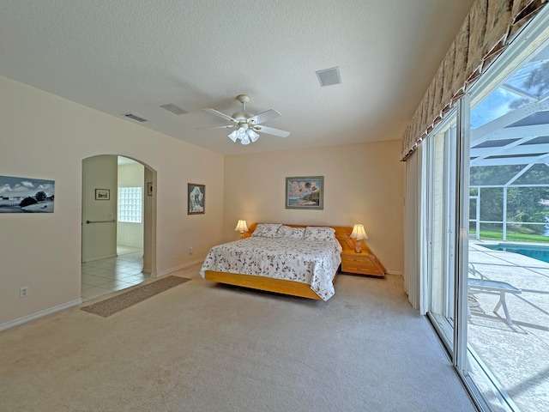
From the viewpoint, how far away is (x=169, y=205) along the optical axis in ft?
15.3

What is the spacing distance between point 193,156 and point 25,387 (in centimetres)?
435

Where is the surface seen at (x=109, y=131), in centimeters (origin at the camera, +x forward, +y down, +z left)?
(355, -116, 258)

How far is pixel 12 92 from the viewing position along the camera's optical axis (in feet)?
8.43

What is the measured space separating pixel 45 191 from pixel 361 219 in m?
5.25

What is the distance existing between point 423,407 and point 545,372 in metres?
0.97

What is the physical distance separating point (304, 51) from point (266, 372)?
110 inches

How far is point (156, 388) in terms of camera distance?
5.63ft

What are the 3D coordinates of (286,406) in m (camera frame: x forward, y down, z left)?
(1.57, 1.39, -0.08)

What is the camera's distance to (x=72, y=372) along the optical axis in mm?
1856

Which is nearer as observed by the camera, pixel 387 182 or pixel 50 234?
pixel 50 234

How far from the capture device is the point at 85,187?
5645 millimetres

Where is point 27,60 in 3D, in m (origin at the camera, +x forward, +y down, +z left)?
(2.20, -1.41, 2.39)

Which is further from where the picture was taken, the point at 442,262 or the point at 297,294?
the point at 297,294

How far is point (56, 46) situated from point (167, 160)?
2628 mm

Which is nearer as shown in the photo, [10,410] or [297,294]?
[10,410]

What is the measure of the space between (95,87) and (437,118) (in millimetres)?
3738

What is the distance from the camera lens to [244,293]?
3596mm

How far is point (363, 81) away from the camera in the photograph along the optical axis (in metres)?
2.50

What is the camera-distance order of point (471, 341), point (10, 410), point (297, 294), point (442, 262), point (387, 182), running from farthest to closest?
point (387, 182), point (297, 294), point (442, 262), point (471, 341), point (10, 410)

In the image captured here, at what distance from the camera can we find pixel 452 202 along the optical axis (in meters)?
2.60

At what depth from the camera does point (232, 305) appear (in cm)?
315

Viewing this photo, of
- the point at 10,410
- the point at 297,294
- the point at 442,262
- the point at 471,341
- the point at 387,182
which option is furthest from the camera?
the point at 387,182
